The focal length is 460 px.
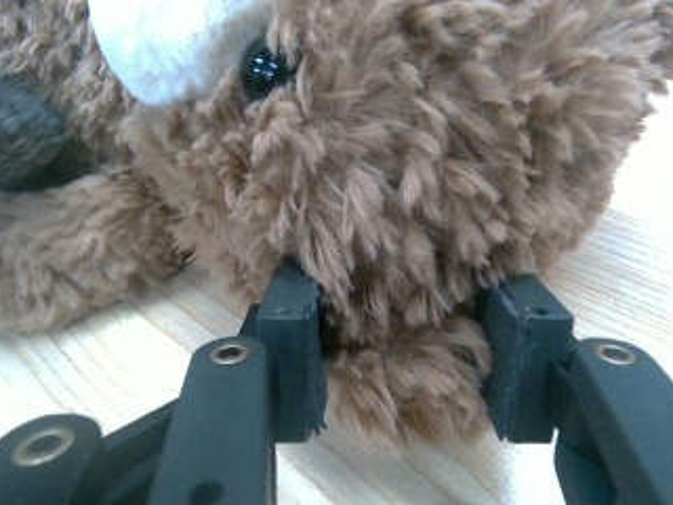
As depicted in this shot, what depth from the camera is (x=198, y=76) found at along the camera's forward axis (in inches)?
2.93

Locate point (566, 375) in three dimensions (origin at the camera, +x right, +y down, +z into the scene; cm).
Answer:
(3.5, 1.9, 6.8)

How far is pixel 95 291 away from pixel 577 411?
6.18 inches

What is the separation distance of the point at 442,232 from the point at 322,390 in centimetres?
3.5

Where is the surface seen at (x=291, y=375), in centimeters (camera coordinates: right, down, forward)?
(-0.7, 1.9, 7.2)

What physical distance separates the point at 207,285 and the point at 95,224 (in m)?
0.04

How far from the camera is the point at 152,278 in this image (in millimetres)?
173

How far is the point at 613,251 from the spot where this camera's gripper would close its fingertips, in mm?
80

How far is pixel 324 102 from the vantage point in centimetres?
7.0

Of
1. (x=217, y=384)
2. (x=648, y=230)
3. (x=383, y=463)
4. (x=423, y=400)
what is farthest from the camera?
(x=648, y=230)

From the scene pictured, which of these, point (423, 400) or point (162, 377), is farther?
point (162, 377)

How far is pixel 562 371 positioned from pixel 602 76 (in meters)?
0.05

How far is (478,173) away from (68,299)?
0.493ft

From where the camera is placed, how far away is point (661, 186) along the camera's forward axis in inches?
6.05

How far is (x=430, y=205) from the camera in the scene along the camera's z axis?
72 millimetres

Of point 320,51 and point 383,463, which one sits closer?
point 320,51

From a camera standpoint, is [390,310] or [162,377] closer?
[390,310]

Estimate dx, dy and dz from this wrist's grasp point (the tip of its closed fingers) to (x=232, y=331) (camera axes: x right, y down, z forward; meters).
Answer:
(-0.047, 0.019, 0.040)

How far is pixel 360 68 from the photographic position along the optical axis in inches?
2.65

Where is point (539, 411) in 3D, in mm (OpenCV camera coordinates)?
(34, 27, 75)

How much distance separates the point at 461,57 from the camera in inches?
2.63

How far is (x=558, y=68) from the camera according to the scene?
0.223 feet

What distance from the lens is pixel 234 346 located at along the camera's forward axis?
6.9cm

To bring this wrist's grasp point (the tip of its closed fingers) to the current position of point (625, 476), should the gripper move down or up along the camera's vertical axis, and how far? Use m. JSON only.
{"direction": "down", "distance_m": 0.018}

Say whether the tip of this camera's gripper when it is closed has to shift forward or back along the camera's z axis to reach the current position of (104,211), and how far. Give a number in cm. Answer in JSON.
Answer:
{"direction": "forward", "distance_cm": 4.4}

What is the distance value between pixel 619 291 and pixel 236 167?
11.7cm

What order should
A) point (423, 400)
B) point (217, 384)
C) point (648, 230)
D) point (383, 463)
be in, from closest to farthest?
1. point (217, 384)
2. point (423, 400)
3. point (383, 463)
4. point (648, 230)
